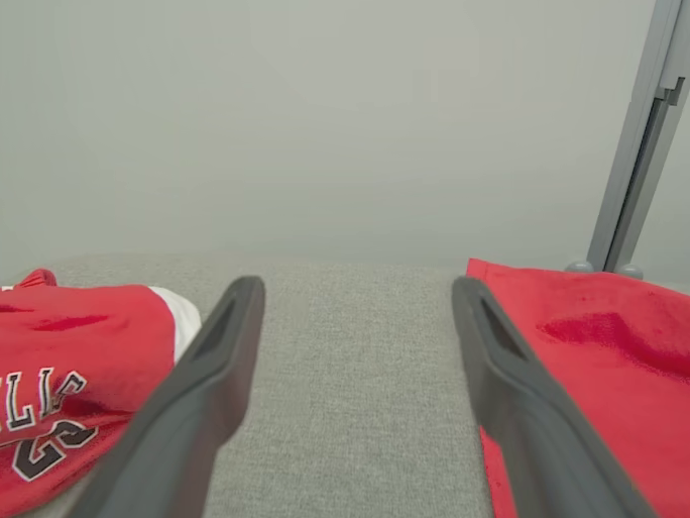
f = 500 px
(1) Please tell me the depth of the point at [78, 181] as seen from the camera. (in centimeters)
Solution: ~74.7 cm
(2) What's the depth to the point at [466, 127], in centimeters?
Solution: ~63.6 cm
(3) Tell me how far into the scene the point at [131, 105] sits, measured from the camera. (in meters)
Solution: ~0.683 m
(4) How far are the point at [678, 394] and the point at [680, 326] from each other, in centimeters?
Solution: ~4.0 cm
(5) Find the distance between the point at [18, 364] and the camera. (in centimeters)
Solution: ~21.0 cm
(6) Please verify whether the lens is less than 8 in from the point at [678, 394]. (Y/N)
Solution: N
